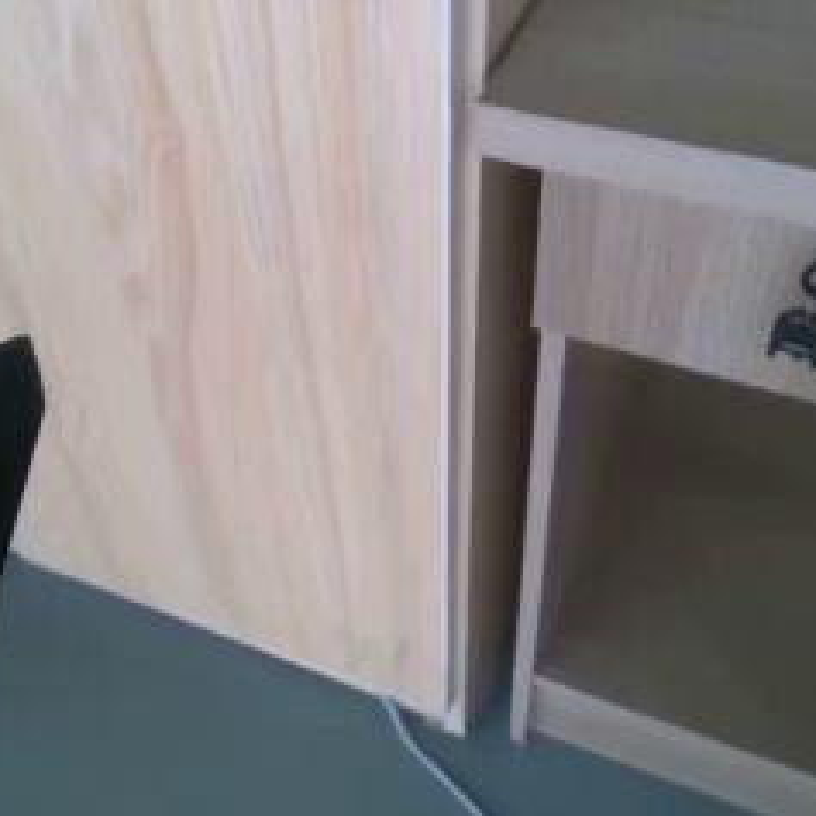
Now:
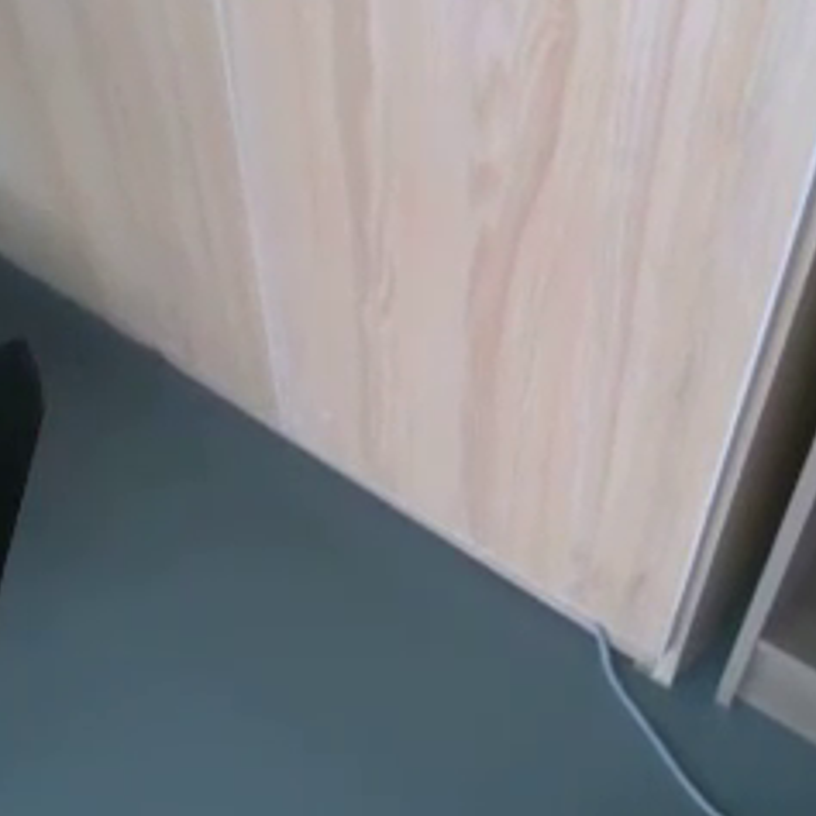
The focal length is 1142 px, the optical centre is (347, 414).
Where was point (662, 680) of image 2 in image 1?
[455, 731]
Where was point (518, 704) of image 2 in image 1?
[316, 790]
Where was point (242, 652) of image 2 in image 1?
[18, 804]
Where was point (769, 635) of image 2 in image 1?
[542, 671]
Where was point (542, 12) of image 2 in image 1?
[142, 122]
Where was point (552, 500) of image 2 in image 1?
[299, 586]
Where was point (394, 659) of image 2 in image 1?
[181, 773]
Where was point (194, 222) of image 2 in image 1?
out of view
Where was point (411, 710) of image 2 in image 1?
out of view
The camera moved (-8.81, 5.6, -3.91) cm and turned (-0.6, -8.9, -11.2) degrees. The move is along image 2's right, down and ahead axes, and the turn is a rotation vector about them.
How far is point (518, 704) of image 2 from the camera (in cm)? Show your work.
Match in image 1: (316, 790)
Lens distortion: small
With the camera's turn undone = (316, 790) rotated by (0.6, 8.9, 11.2) degrees = (421, 782)
Parallax in x = 421 - 518 = -97 px
Pixels from centre = 421 - 347 = 74 px
Depth = (focal length * move right - pixels from centre * move ahead) / parallax = (1142 * (-8.81) - 74 * (-3.91)) / (-97) = (-10061.02 - (-289.34)) / (-97) = -9771.68 / (-97) = 100.7 cm
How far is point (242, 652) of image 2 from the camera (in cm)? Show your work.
Match in image 1: (18, 804)
Lens distortion: small
With the camera's turn undone = (18, 804) rotated by (0.6, 8.9, 11.2) degrees = (138, 725)
Parallax in x = 138 - 242 = -104 px
Pixels from centre = 138 - 347 = -209 px
Depth = (focal length * move right - pixels from centre * move ahead) / parallax = (1142 * (-8.81) - (-209) * (-3.91)) / (-104) = (-10061.02 - 817.19) / (-104) = -10878.21 / (-104) = 104.6 cm
